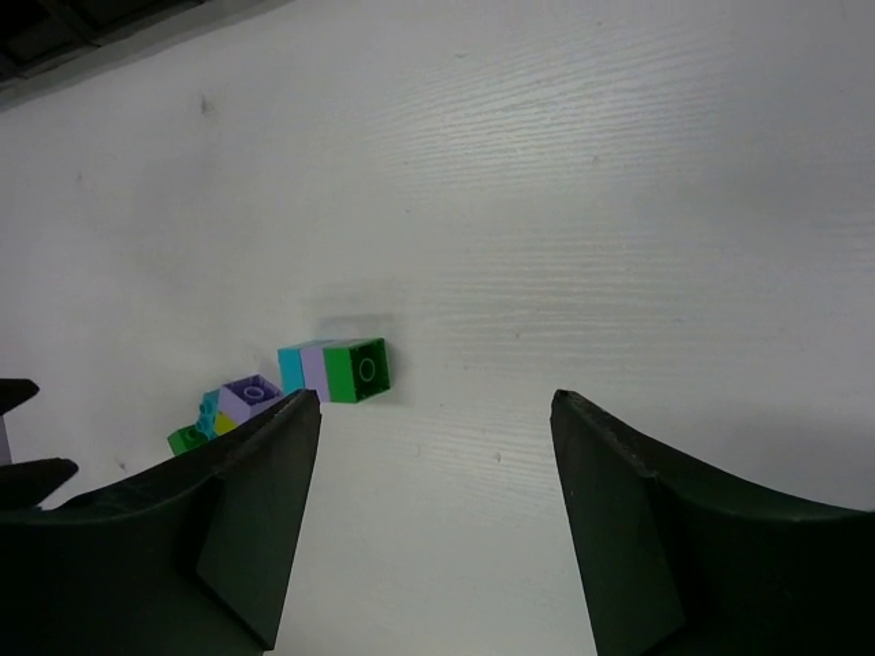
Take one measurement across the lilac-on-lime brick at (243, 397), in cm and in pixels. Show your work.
Real size ≈ 3.7 cm
Endpoints: (221, 411), (270, 382)
Size in the image = sqrt((270 - 221)^2 + (411 - 382)^2) = 57 px
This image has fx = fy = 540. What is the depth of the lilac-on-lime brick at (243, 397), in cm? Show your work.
Depth = focal length * real size / size in the image = 540 * 3.7 / 57 = 35.1 cm
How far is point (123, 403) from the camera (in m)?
0.498
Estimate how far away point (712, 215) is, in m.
0.214
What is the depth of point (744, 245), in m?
0.210
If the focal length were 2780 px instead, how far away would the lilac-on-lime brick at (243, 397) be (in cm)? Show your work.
Depth = focal length * real size / size in the image = 2780 * 3.7 / 57 = 180.5 cm
